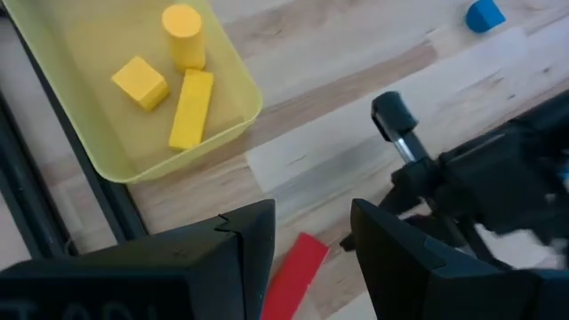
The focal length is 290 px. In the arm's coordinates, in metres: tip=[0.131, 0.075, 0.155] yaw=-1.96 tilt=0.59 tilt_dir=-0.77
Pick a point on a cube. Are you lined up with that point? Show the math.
Cube: at (137, 78)
Going straight down, the gripper lands at: (255, 216)
Error right in the picture ≈ -0.105 m
Error up in the picture ≈ 0.113 m
Picture right, in the arm's axes = (cos(yaw), sin(yaw)) = (cos(-1.96), sin(-1.96)) = (-0.379, -0.925)
Picture up, in the arm's axes = (-sin(yaw), cos(yaw)) = (0.925, -0.379)
Move = error right * picture right + error up * picture up = -0.105 * (-0.379, -0.925) + 0.113 * (0.925, -0.379) = (0.144, 0.054) m
New position = tip + move = (0.131, 0.075) + (0.144, 0.054) = (0.275, 0.129) m
Distance to move = sqrt(0.144^2 + 0.054^2) = 0.154 m
Lined up (within 0.02 m)? 0.154 >= 0.02, so no
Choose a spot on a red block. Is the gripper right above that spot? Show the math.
Red block: at (295, 276)
Going straight down, the gripper lands at: (255, 216)
Error right in the picture ≈ 0.038 m
Error up in the picture ≈ -0.056 m
Picture right, in the arm's axes = (cos(yaw), sin(yaw)) = (cos(-1.96), sin(-1.96)) = (-0.379, -0.925)
Picture up, in the arm's axes = (-sin(yaw), cos(yaw)) = (0.925, -0.379)
Move = error right * picture right + error up * picture up = 0.038 * (-0.379, -0.925) + (-0.056) * (0.925, -0.379) = (-0.066, -0.014) m
New position = tip + move = (0.131, 0.075) + (-0.066, -0.014) = (0.065, 0.061) m
Distance to move = sqrt((-0.066)^2 + (-0.014)^2) = 0.067 m
Lined up (within 0.02 m)? 0.067 >= 0.02, so no
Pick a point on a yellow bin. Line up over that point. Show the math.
Yellow bin: at (85, 36)
Going straight down, the gripper lands at: (255, 216)
Error right in the picture ≈ -0.161 m
Error up in the picture ≈ 0.166 m
Picture right, in the arm's axes = (cos(yaw), sin(yaw)) = (cos(-1.96), sin(-1.96)) = (-0.379, -0.925)
Picture up, in the arm's axes = (-sin(yaw), cos(yaw)) = (0.925, -0.379)
Move = error right * picture right + error up * picture up = -0.161 * (-0.379, -0.925) + 0.166 * (0.925, -0.379) = (0.215, 0.086) m
New position = tip + move = (0.131, 0.075) + (0.215, 0.086) = (0.346, 0.161) m
Distance to move = sqrt(0.215^2 + 0.086^2) = 0.232 m
Lined up already (within 0.02 m)? 0.232 >= 0.02, so no
